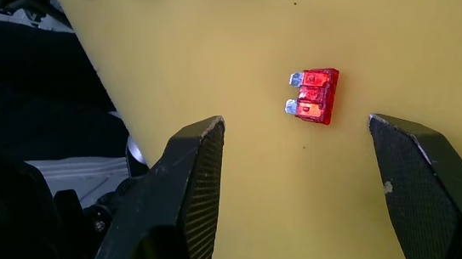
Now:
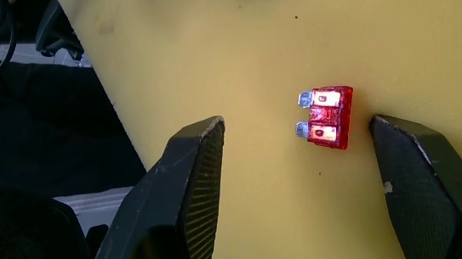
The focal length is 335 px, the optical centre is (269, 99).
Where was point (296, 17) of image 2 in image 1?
[295, 3]
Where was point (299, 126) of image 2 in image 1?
[289, 103]
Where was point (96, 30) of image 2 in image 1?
out of view
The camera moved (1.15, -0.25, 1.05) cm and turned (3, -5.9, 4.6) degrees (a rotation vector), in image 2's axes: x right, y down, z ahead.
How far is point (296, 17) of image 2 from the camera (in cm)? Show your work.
In image 1: (295, 3)
Lens distortion: small
Corrected for the turn = (295, 3) rotated by (-3, 5.9, -4.6) degrees = (322, 18)
Disparity in x = 322 - 296 = 26 px
Pixels from centre = 322 - 269 = 53 px
Depth = (focal length * move right - pixels from centre * move ahead) / disparity = (335 * 1.15 - 53 * 1.05) / 26 = (385.25 - 55.65) / 26 = 329.6 / 26 = 12.7 cm
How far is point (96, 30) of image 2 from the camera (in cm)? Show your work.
In image 1: out of view, so can't triangulate
Depth by eye: about 25.9 cm
